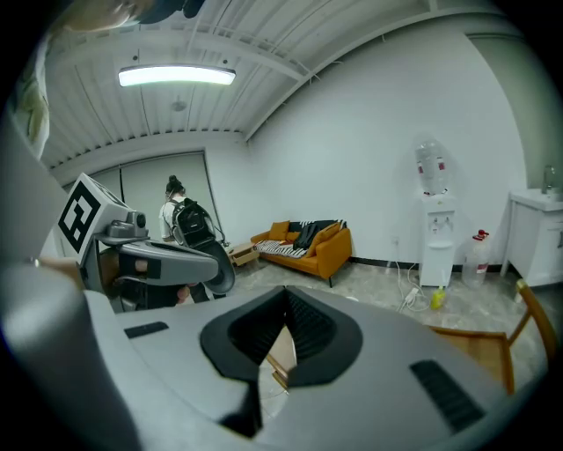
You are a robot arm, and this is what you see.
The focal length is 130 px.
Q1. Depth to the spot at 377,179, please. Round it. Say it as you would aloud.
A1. one hundred twenty-six centimetres

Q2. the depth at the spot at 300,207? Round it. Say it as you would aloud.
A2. two hundred twenty-nine centimetres

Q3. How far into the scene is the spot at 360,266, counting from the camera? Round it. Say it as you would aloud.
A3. one hundred sixty-three centimetres

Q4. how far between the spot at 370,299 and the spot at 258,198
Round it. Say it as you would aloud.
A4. two hundred eighty-seven centimetres

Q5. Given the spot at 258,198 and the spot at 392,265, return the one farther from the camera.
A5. the spot at 258,198

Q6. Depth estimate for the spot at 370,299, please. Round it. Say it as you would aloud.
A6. one hundred five centimetres

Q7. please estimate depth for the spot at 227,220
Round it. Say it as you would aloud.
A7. two hundred sixty-four centimetres

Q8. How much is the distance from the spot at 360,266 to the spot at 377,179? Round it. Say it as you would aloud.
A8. one hundred fourteen centimetres

